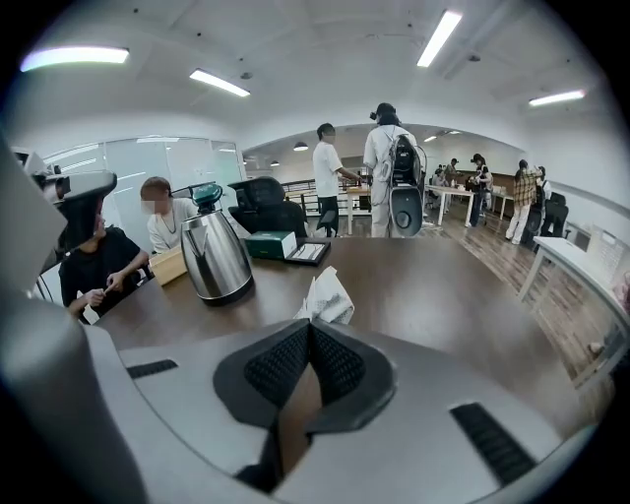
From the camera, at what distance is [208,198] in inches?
13.16

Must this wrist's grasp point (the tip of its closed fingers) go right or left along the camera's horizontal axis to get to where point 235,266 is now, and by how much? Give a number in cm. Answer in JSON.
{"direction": "left", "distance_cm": 17.0}

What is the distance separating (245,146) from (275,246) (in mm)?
4592

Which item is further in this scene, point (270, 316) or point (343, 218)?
point (343, 218)

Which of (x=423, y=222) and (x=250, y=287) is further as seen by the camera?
(x=423, y=222)

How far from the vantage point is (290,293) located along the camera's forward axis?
333 millimetres

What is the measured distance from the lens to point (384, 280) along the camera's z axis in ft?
1.102

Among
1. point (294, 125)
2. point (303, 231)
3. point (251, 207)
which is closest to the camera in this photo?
point (251, 207)

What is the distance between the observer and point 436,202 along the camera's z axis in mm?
3641

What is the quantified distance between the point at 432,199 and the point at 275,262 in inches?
202.26

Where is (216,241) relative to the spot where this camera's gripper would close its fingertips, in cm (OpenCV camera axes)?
(-19.4, -6.9, 17.1)

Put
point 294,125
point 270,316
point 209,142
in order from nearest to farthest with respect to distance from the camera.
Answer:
point 270,316, point 209,142, point 294,125

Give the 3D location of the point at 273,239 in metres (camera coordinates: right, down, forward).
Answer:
(-0.125, -0.030, 0.460)

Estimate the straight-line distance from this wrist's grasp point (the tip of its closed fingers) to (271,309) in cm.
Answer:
21.4

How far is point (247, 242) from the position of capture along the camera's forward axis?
503mm

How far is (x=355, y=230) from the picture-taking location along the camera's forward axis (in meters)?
2.772

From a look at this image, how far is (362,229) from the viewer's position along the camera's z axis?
9.171 ft

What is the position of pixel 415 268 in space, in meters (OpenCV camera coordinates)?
(0.282, 0.052, 0.358)

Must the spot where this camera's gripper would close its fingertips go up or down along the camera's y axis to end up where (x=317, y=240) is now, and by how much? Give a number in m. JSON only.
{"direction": "up", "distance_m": 0.088}

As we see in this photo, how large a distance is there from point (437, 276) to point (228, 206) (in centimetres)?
410.7

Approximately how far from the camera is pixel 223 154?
3038 millimetres

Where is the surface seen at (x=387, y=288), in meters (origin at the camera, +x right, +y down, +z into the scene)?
(0.167, 0.089, 0.306)

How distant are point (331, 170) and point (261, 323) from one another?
178.1 cm

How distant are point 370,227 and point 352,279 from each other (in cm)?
277.8

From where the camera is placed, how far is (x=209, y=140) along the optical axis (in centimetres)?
255.1

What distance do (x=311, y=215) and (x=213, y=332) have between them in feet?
13.316

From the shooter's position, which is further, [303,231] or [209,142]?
[209,142]
